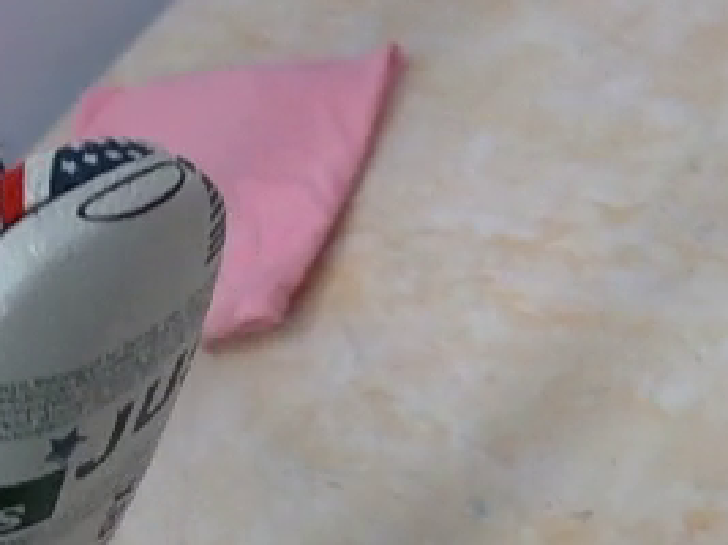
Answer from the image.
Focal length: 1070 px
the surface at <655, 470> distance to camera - 39 centimetres
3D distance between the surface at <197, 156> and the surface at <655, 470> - 34 centimetres
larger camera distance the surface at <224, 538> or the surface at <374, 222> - The surface at <374, 222>
